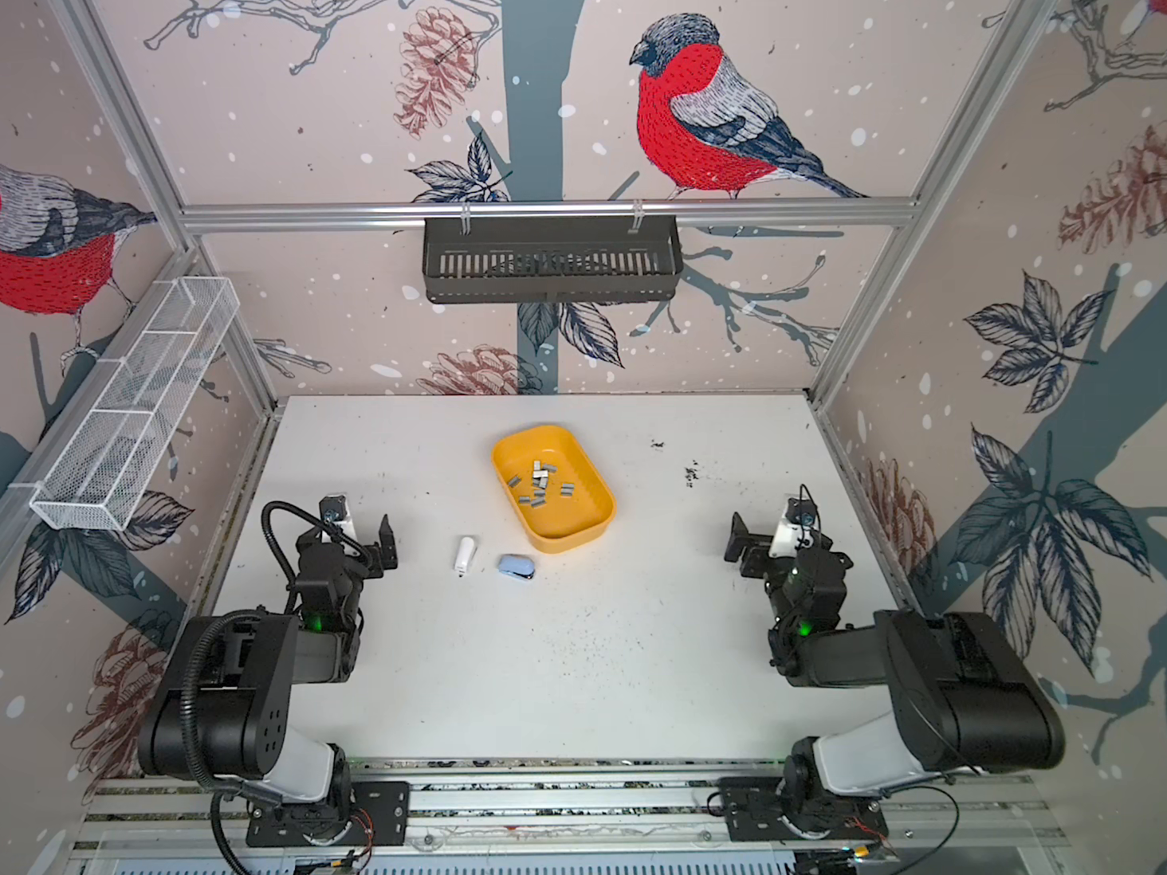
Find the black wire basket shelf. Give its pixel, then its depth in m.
(485, 264), 1.081 m
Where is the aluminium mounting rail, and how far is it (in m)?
(622, 826), 0.743 m
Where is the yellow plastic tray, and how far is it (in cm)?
(559, 497), 107.8 cm
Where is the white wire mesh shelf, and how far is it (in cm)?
(99, 474), 71.9 cm
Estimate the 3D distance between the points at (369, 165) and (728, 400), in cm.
83.9
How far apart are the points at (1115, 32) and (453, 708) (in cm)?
113.5
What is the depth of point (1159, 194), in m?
0.574
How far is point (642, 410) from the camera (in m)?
1.248
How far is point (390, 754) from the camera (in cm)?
80.7
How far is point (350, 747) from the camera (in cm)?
80.9
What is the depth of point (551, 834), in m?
0.736
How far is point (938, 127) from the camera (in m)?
0.862
